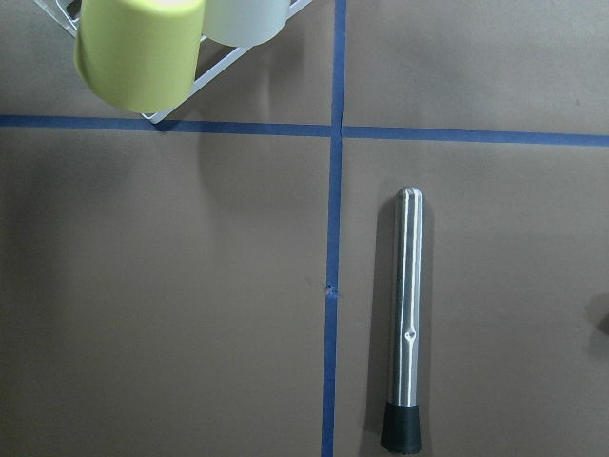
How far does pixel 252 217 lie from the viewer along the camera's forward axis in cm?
37.0

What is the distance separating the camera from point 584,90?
14.83 inches

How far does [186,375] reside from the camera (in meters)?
0.364

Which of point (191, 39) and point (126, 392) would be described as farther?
point (126, 392)

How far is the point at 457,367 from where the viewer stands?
36.7 centimetres

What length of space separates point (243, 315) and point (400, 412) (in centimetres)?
14.5

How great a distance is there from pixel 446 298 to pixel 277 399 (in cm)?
16.3

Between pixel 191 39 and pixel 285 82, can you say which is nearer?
pixel 191 39

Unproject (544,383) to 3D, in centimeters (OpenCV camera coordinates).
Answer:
(20.0, 12.7, 36.8)

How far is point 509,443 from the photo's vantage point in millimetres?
366

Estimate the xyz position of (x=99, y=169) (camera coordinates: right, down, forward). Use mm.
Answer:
(-172, -51, 370)

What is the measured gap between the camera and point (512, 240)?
372mm

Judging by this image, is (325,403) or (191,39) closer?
(191,39)

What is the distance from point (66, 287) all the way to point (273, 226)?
7.03 inches

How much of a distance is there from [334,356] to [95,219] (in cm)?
22.9

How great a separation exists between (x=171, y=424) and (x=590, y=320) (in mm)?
359

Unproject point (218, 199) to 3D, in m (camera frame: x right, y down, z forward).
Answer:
(-0.072, -0.026, 0.370)

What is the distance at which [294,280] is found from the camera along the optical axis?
0.368 meters

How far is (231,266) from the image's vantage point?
0.368 metres

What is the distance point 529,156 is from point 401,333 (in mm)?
185

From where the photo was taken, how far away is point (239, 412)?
0.364m
